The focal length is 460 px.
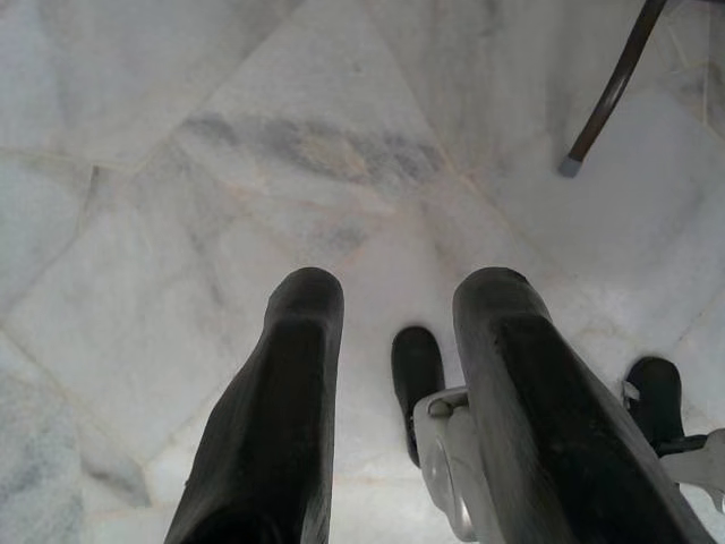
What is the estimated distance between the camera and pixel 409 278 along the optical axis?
2.056ft

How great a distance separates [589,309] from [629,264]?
0.267ft

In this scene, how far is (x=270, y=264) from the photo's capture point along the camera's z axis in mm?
635

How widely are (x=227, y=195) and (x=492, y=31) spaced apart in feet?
1.423

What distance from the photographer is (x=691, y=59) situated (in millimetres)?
617

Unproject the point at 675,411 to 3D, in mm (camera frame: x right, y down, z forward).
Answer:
(386, 176, 564)

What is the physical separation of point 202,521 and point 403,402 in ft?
1.827

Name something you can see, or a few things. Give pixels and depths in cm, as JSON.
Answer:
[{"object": "white marble floor", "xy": [171, 170], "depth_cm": 64.5}]

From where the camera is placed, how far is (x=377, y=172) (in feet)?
2.071

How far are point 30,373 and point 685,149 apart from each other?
0.966 m

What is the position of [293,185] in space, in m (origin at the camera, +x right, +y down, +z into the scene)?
(-0.099, -0.119, 0.636)

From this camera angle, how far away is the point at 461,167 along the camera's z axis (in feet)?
2.055

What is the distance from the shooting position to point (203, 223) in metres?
0.640

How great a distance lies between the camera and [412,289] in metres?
0.626

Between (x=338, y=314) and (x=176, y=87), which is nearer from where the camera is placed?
(x=338, y=314)

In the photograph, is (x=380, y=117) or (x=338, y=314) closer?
(x=338, y=314)

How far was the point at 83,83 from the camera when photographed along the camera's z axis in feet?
2.156

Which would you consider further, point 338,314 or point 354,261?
point 354,261
